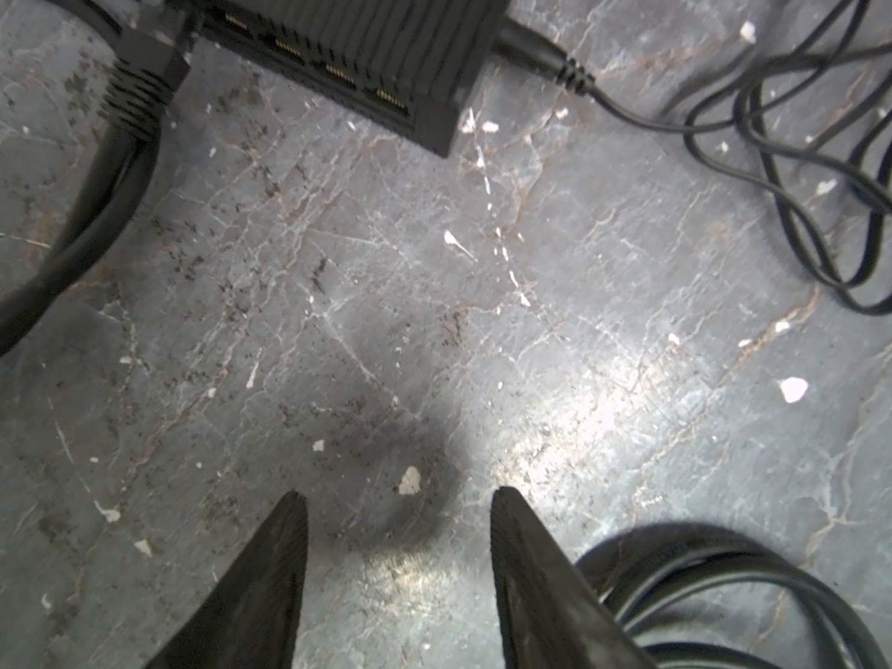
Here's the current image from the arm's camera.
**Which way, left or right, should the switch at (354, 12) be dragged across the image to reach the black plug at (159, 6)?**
left

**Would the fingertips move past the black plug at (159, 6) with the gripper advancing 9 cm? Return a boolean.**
true

